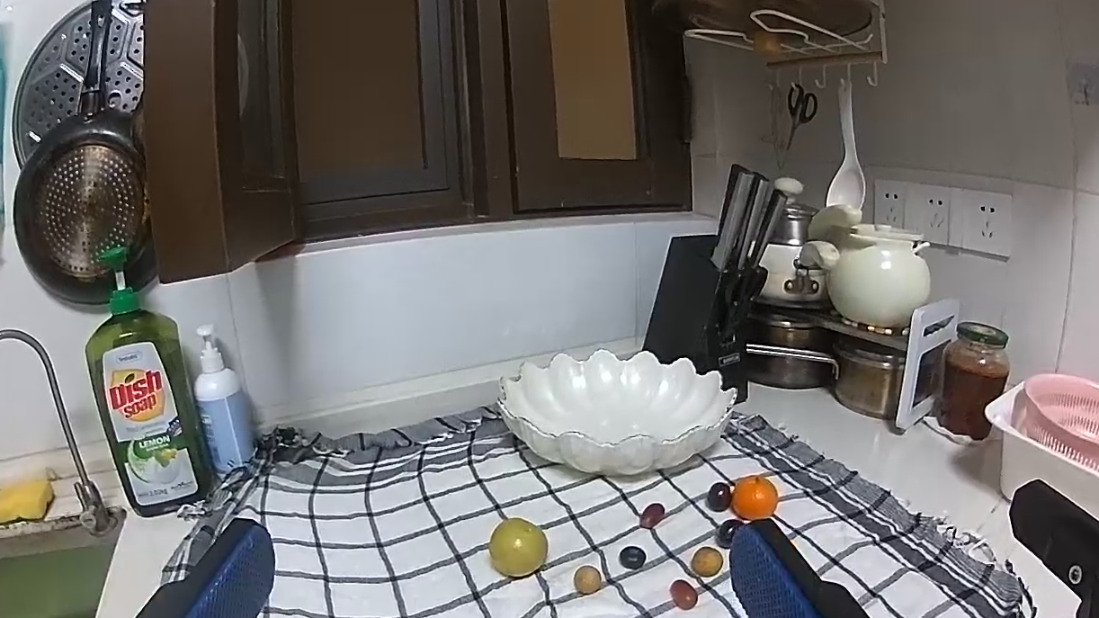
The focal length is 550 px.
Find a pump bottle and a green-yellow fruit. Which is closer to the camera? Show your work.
Pump bottle: pixel (223, 414), depth ≈ 57.1 cm
Green-yellow fruit: pixel (518, 545), depth ≈ 42.5 cm
Compare the depths: 42.5 < 57.1
Answer: green-yellow fruit
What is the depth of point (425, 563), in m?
0.459
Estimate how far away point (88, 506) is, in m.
0.490
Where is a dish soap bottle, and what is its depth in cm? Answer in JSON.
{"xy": [147, 401], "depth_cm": 49.4}
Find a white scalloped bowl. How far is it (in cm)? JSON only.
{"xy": [620, 409], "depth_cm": 72.2}
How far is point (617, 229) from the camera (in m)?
0.809
